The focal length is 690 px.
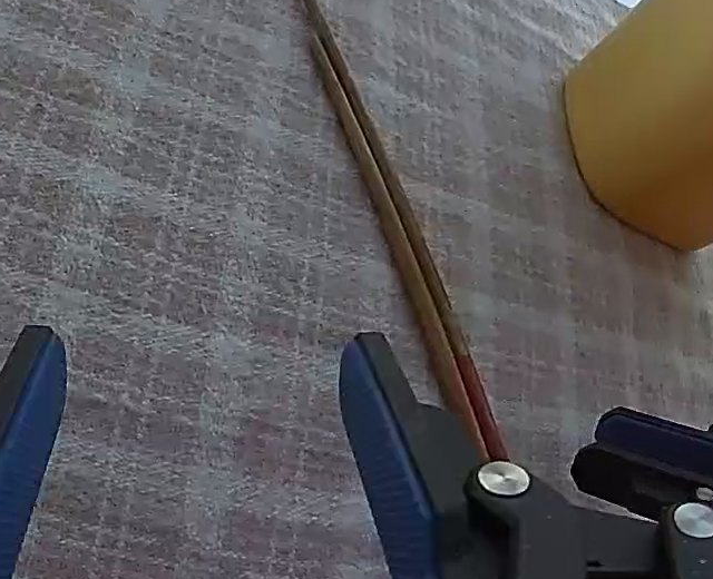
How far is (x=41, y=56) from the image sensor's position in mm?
187

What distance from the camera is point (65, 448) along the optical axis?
160 mm

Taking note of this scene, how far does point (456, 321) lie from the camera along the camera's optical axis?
0.243 meters

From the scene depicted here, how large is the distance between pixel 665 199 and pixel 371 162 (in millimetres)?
162

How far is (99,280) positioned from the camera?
0.178m

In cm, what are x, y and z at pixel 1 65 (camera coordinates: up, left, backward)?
(6.6, 10.6, -17.8)

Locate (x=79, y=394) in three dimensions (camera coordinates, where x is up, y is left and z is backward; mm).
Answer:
(-29, 69, -166)

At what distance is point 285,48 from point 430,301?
0.107 m

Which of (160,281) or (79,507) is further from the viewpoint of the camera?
(160,281)

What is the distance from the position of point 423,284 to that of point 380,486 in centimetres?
14.8

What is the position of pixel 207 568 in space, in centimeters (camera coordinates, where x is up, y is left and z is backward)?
(-7.6, 3.6, -17.0)

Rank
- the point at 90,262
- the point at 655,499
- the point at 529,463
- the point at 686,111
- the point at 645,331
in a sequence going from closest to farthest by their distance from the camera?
1. the point at 90,262
2. the point at 655,499
3. the point at 529,463
4. the point at 686,111
5. the point at 645,331

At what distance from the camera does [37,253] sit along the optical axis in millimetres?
170

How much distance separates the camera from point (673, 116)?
0.277 meters

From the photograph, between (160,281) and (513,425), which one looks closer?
(160,281)

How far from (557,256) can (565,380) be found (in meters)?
0.055

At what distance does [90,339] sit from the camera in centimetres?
17.2

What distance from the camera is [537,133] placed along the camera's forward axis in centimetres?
31.8

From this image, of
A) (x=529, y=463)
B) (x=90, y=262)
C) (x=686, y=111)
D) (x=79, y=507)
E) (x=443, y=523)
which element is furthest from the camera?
(x=686, y=111)

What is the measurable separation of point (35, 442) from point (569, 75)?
1.087ft

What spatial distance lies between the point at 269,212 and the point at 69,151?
0.066 meters

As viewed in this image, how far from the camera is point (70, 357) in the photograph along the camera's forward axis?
16.7 cm

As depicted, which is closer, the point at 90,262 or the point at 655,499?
the point at 90,262
